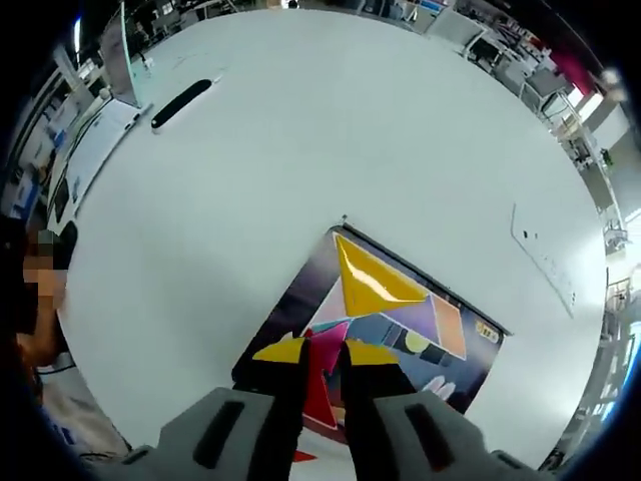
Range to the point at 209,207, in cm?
18.1
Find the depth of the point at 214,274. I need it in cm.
16.5
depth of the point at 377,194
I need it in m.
0.189
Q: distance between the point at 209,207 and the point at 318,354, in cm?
16.0
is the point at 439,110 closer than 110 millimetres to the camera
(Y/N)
N
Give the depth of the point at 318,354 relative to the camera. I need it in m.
0.115
